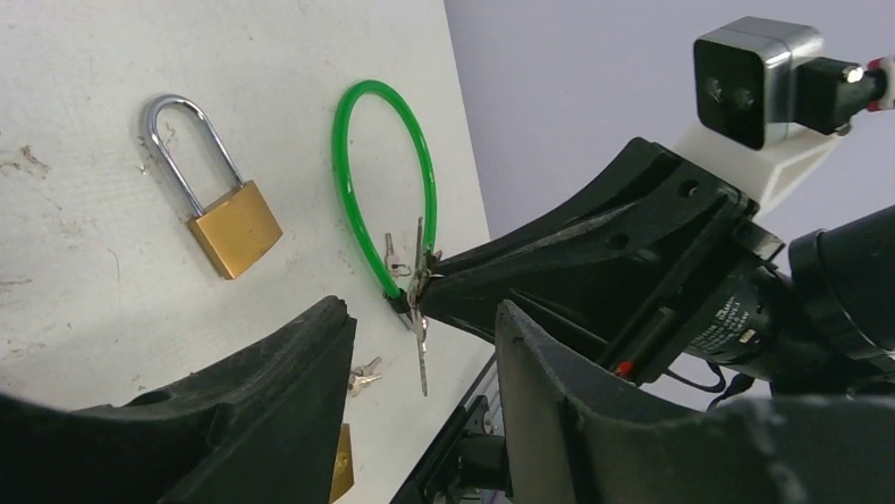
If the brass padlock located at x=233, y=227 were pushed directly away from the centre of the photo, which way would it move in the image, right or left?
left
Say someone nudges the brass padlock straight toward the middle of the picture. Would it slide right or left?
right
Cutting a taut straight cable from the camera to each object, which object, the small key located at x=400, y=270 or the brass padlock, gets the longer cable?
the small key
